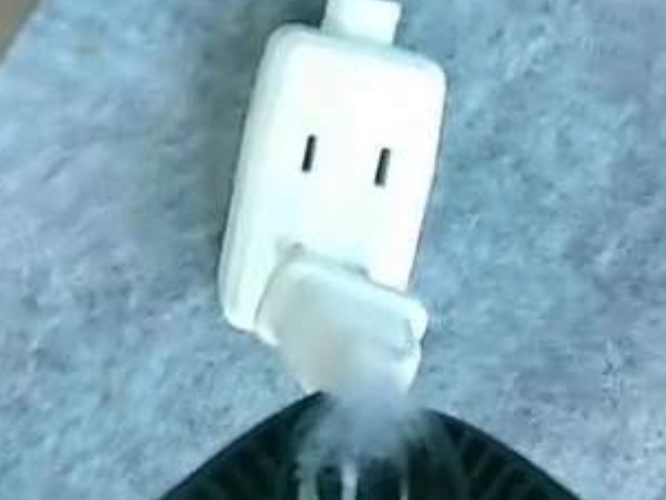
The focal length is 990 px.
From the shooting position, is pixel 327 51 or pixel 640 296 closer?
pixel 327 51

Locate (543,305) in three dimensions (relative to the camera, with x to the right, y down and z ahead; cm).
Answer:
(4.0, 1.1, 18.8)

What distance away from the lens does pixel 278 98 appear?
0.499ft

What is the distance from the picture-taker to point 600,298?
0.624 feet

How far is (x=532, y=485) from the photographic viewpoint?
108mm

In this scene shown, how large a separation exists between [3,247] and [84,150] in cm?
2.0

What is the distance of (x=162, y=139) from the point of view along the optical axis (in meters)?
0.165

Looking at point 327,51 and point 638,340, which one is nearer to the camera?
point 327,51

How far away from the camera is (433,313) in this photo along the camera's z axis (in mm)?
184

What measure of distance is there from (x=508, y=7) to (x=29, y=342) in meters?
0.099

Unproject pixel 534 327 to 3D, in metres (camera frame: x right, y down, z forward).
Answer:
(0.039, 0.015, 0.189)

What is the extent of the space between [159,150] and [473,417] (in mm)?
78

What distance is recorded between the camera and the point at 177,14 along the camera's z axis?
0.160 meters

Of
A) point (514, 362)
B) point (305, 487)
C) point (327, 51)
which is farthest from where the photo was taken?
point (514, 362)

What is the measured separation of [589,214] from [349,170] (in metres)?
0.054

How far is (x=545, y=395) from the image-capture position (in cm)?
19.4

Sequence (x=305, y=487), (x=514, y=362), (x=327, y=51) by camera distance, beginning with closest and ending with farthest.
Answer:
(x=305, y=487) < (x=327, y=51) < (x=514, y=362)

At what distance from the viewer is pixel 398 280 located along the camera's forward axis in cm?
16.4

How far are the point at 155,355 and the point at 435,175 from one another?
0.190ft

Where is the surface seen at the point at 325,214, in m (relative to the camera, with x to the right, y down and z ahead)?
(-0.001, -0.006, 0.158)

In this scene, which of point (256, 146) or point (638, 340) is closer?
point (256, 146)

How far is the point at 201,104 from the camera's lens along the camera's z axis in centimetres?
16.5

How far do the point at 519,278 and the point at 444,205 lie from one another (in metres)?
0.021
